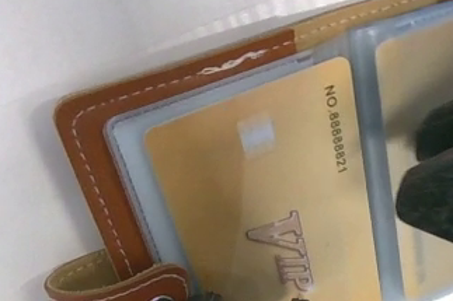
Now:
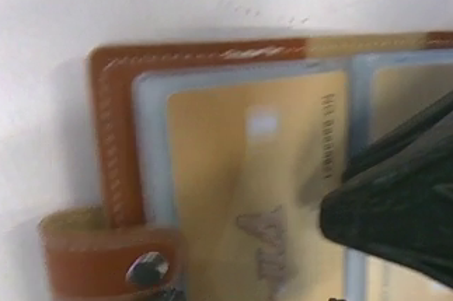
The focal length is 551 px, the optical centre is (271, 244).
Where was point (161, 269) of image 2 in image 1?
moved
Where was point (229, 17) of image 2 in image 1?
out of view
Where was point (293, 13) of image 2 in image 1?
out of view
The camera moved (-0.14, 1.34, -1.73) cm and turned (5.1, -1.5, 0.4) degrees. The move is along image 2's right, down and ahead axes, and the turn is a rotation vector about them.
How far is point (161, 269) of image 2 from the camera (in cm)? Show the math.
In image 1: it moved, so can't triangulate
Depth by eye ≈ 13.9 cm
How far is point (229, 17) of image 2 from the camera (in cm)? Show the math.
In image 1: out of view, so can't triangulate
Depth by eye ≈ 14.1 cm
